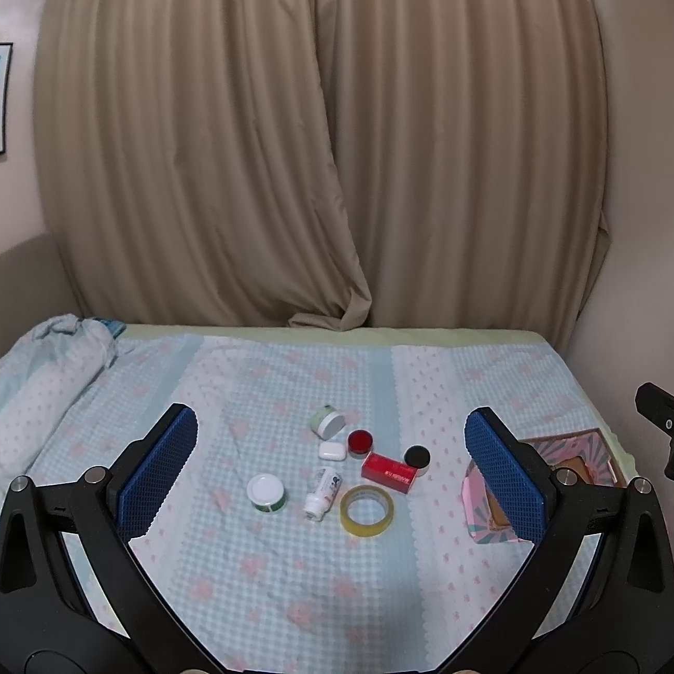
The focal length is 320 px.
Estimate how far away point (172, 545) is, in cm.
41.2
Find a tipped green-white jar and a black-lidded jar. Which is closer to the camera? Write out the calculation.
Tipped green-white jar: at (327, 420), depth ≈ 64.0 cm
Black-lidded jar: at (417, 458), depth ≈ 56.6 cm
Comparison: 56.6 < 64.0
Closer to the camera: black-lidded jar
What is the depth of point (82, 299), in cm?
105.5
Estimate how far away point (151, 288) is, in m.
1.06
